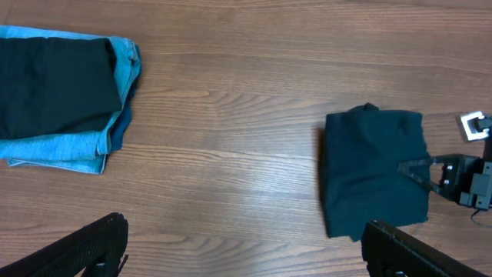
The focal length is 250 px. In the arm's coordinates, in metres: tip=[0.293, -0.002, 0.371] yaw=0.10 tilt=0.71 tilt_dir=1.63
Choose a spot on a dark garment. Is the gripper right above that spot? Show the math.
Dark garment: pixel (60, 97)
Spot straight below the gripper: (239, 208)
Error right in the image ≈ -0.289 m
Error up in the image ≈ 0.170 m
Image right, in the arm's axes = (cos(yaw), sin(yaw)) = (cos(0.10), sin(0.10)) = (0.995, 0.100)
Image up, in the arm's axes = (-sin(yaw), cos(yaw)) = (-0.100, 0.995)
Move = error right × image right + error up × image up = -0.289 × (0.995, 0.100) + 0.170 × (-0.100, 0.995) = (-0.305, 0.140) m
Target = tip + move = (0.293, -0.002) + (-0.305, 0.140) = (-0.012, 0.138) m
Distance to move = √((-0.305)² + 0.140²) = 0.336 m
Lined up (within 0.02 m)? 0.336 ≥ 0.02, so no
